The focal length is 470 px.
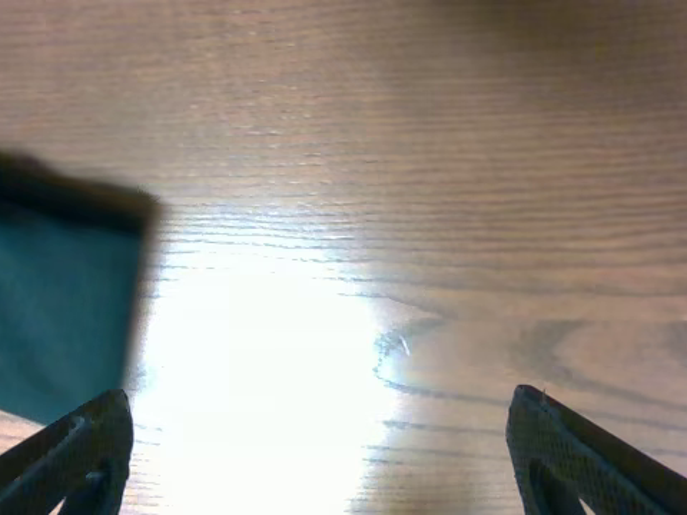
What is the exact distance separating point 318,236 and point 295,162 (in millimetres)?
42

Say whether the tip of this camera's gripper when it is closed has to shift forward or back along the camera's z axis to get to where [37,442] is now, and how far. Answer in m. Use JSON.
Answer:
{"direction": "back", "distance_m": 0.027}

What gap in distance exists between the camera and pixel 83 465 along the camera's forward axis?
2.88 inches

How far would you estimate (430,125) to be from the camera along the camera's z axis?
24.3 cm

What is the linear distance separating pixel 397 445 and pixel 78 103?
0.887 feet

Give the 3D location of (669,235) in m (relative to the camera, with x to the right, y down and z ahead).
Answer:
(0.171, -0.012, 0.253)

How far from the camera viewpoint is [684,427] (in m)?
0.28

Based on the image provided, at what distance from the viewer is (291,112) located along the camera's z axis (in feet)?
0.80

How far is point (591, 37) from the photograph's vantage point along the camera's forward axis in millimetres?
231

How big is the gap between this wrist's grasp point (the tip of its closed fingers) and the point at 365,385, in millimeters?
189

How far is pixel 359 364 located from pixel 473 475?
101mm

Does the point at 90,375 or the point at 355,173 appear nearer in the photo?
the point at 355,173

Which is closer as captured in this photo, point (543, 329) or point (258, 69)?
point (258, 69)

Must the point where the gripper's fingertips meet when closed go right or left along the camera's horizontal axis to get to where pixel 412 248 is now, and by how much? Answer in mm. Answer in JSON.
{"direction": "right", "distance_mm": 44}

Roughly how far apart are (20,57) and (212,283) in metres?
0.16

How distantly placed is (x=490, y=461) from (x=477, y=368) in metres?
0.06

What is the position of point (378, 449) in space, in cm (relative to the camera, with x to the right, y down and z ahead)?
(2.1, 11.9, 28.8)

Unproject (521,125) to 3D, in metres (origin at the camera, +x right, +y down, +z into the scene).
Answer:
(0.091, -0.068, 0.242)

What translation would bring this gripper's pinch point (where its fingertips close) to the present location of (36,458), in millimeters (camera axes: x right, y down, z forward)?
(-38, -6, -31)

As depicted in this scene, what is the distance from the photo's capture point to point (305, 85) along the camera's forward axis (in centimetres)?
23.9

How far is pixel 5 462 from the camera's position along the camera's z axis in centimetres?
6.2

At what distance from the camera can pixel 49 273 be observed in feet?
0.87

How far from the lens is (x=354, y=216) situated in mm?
255

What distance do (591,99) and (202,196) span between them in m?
0.21
